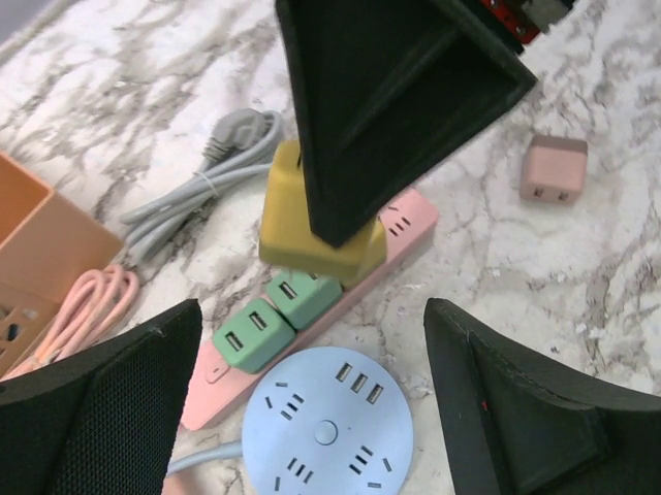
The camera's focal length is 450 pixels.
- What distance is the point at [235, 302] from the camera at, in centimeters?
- 34.8 centimeters from the camera.
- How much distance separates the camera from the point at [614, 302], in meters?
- 0.312 meters or so.
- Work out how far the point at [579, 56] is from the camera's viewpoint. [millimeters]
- It's about 399 millimeters away.
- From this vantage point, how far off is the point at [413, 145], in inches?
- I'd say 5.0 inches.
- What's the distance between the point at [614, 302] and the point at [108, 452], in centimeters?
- It comes to 33.2 centimeters.
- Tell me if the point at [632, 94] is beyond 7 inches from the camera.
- yes
